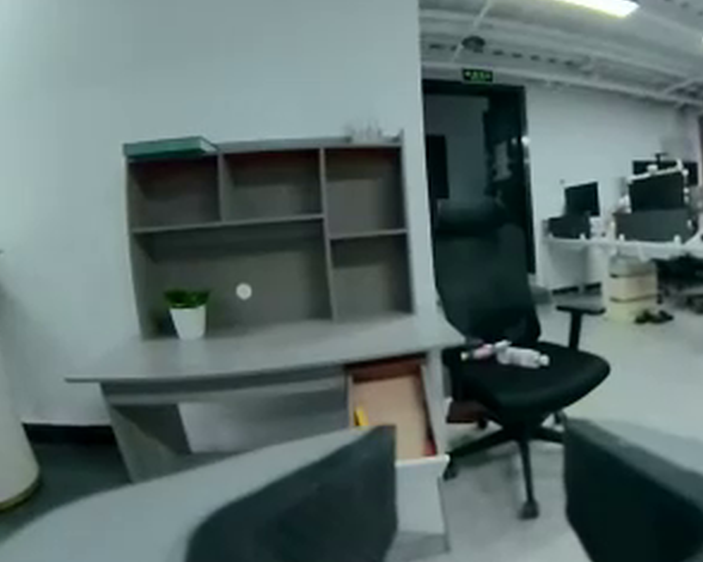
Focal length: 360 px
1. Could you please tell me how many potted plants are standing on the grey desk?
There is one potted plant on the grey desk.
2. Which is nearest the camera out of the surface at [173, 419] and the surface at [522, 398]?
surface at [522, 398]
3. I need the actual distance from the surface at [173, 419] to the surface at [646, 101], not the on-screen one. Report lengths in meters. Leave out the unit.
5.638
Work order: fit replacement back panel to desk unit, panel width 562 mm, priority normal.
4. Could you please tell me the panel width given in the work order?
The panel width given in the work order is 562 mm.
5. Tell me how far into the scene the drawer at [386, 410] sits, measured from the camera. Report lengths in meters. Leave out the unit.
0.880
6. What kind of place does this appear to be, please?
It appears to be an indoor office space.
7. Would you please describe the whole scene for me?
A grey desk with open shelves stands against a pale wall, with a small green plant in a white pot on it and a drawer pulled open. To its right is a black swivel chair with some pale objects lying on the seat. Further back there are a dark doorway and other desks with monitors.
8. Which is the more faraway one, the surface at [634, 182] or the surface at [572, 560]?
surface at [634, 182]
